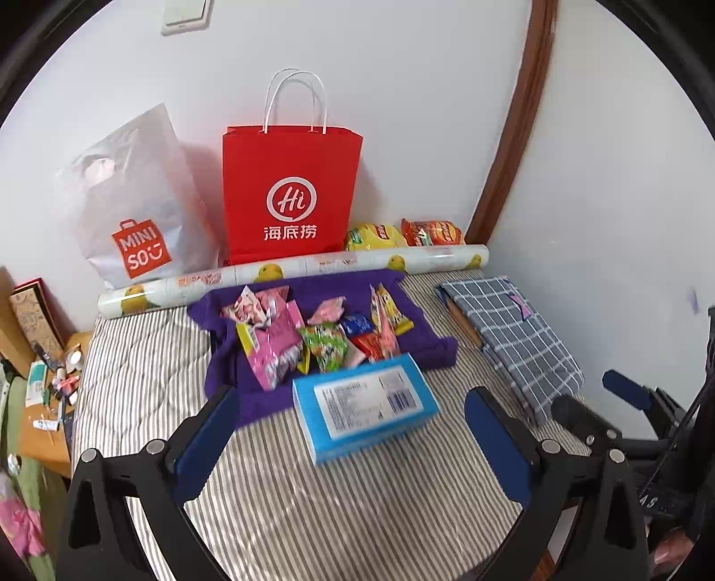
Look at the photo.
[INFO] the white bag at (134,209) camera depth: 28.8 cm
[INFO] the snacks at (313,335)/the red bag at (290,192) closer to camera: the snacks
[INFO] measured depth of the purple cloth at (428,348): 40.5 cm
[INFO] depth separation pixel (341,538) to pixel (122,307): 12.5 cm
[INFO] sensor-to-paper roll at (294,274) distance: 46.4 cm
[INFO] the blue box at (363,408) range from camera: 28.5 cm
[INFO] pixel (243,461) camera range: 26.7 cm
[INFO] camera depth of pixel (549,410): 35.3 cm
